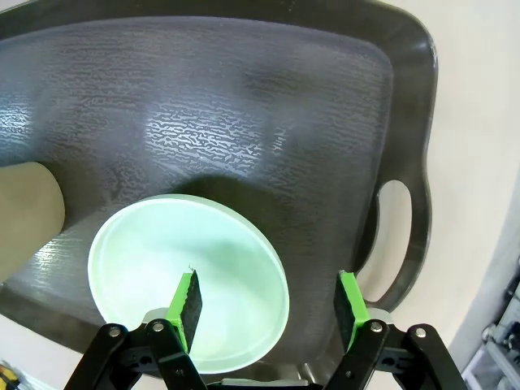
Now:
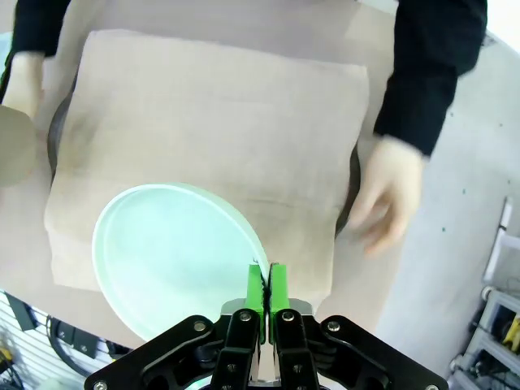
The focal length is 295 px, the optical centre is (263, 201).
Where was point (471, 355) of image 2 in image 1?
[505, 327]
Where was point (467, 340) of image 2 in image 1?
[502, 309]
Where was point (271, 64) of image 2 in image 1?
out of view
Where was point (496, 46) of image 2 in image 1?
out of view
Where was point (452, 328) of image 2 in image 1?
[486, 296]
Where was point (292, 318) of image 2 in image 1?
on the gripper
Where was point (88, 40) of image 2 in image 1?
out of view
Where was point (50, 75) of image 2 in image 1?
out of view
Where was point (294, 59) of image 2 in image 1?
out of view
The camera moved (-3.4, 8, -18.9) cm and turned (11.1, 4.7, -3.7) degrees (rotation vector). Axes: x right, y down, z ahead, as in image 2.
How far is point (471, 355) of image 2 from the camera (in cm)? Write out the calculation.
Same point in image 1: (505, 327)
Lens distortion: too large to triangulate
Estimated depth: about 124.7 cm
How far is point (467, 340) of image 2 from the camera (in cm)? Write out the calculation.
Same point in image 1: (502, 309)
Lens distortion: too large to triangulate
Estimated depth: about 139.2 cm
